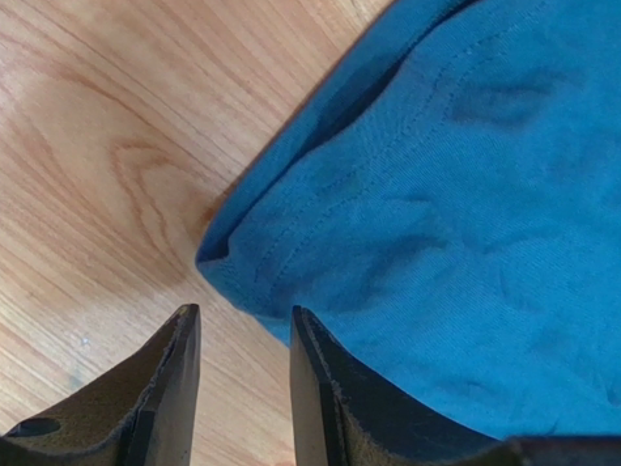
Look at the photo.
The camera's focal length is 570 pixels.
Looking at the point at (45, 174) and the point at (258, 198), what sits nearer the lens is the point at (45, 174).
Comparing how far the point at (531, 270) and the point at (378, 233) are from the camera, the farther is the point at (531, 270).
When the point at (419, 106) and the point at (216, 30) are compared by distance to the camera, the closer is the point at (216, 30).
